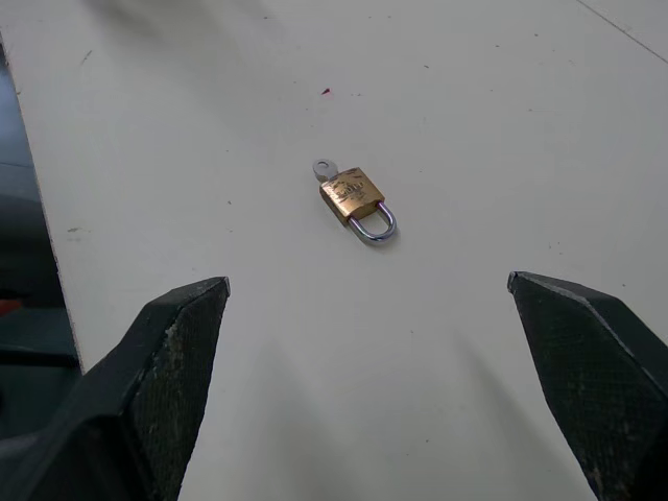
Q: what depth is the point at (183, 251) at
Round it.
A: 8 inches
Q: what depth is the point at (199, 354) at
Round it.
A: 3 inches
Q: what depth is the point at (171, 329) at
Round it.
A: 3 inches
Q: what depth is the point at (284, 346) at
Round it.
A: 6 inches
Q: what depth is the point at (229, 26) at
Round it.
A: 11 inches
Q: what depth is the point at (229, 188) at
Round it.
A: 8 inches
